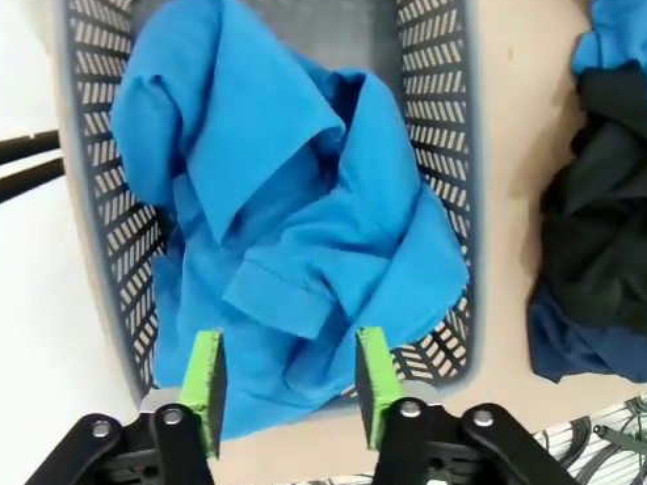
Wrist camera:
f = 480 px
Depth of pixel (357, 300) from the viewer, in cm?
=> 22 cm.
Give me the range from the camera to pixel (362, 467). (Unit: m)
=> 0.46 m.
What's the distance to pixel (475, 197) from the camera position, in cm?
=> 26 cm.
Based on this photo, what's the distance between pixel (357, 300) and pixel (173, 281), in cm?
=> 13 cm.
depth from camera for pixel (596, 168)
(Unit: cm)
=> 32 cm.
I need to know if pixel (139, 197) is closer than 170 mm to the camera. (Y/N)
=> N.
